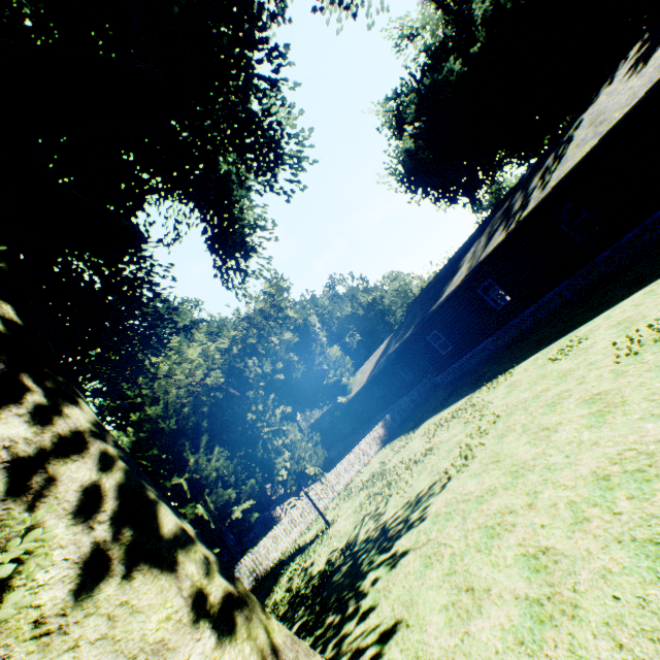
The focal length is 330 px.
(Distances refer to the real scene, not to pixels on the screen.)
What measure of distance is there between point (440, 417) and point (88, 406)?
51.0 feet

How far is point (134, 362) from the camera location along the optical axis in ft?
50.5

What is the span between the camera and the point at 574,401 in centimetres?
734

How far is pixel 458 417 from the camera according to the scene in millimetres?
13961

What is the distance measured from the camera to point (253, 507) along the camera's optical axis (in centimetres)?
3033

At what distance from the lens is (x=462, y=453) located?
32.7ft

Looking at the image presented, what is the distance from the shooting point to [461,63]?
22000mm

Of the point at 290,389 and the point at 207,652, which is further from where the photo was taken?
the point at 290,389

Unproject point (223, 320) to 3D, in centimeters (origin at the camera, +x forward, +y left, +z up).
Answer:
(4484, 1450, 133)

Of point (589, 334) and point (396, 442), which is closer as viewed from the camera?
point (589, 334)

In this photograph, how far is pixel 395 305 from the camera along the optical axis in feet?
188

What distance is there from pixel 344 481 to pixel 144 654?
19167 mm

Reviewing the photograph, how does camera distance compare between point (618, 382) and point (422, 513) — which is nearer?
point (618, 382)

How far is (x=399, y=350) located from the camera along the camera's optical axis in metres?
28.5

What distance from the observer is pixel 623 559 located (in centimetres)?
352

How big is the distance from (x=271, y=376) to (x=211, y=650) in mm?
31530

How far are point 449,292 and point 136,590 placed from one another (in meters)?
18.3

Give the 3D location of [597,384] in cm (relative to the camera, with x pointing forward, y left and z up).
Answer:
(723, -587, -119)

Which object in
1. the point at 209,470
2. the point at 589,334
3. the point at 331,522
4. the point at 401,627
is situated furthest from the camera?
the point at 209,470

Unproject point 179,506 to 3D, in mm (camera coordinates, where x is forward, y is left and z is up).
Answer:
(28188, 12817, -15107)

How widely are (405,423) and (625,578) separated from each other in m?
21.6

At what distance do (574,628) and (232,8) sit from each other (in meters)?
20.9

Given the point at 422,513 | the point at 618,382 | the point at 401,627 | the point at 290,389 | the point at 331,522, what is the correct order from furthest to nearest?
the point at 290,389
the point at 331,522
the point at 422,513
the point at 618,382
the point at 401,627
